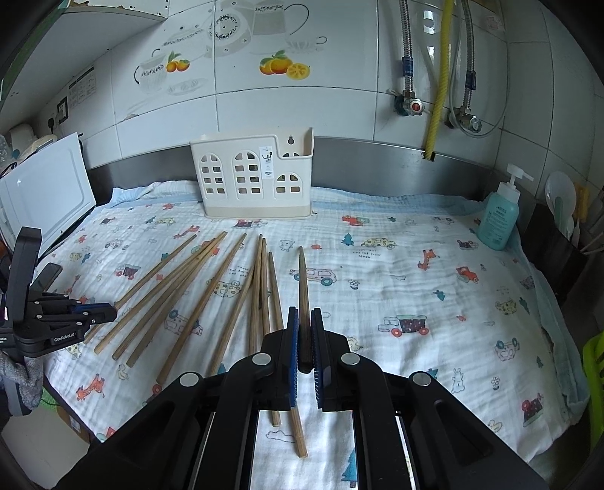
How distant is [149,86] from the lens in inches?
13.77

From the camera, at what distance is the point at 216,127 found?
1.398ft

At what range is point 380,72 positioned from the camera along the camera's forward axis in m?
0.33

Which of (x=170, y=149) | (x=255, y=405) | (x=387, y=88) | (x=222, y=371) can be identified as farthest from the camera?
(x=170, y=149)

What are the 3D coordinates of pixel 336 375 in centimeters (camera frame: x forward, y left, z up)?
(7.5, -1.2, -4.3)

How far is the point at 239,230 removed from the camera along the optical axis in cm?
35.5

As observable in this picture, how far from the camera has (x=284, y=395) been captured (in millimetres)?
66

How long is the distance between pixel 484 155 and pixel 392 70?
289 millimetres

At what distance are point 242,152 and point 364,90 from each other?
277 mm

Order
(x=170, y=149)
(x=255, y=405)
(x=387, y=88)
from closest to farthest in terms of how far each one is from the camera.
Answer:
(x=255, y=405)
(x=387, y=88)
(x=170, y=149)

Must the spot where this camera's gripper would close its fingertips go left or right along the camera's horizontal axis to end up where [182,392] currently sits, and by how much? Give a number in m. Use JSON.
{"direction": "left", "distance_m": 0.039}

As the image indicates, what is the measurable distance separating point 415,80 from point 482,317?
1.441ft

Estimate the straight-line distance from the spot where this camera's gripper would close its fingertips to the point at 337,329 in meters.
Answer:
0.10

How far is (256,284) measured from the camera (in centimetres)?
25.1

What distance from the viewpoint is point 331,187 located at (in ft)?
1.54

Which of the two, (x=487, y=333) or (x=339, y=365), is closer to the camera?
(x=339, y=365)

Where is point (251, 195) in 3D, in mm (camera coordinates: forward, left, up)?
(355, 79, 98)

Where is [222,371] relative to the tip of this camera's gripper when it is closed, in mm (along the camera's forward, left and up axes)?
(50, 71, -65)

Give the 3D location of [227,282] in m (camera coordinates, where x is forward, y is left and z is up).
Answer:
(0.266, 0.088, -0.030)

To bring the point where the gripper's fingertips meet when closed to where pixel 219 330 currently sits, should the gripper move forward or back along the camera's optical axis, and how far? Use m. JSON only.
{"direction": "forward", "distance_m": 0.083}

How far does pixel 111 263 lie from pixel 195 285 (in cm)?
18.7

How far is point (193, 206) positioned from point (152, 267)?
0.595 ft

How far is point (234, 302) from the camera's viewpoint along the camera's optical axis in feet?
0.79

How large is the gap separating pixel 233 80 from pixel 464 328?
566mm

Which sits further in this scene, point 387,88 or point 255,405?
point 387,88

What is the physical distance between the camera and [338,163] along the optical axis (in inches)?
17.16
